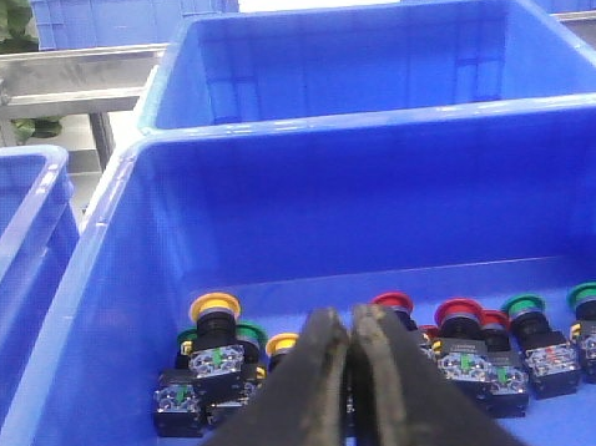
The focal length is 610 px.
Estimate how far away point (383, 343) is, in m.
0.097
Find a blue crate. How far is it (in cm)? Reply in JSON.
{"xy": [298, 217], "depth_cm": 52.9}
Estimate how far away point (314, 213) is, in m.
0.529
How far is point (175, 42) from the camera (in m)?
0.678
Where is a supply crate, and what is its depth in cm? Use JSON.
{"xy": [240, 67], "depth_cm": 78.3}
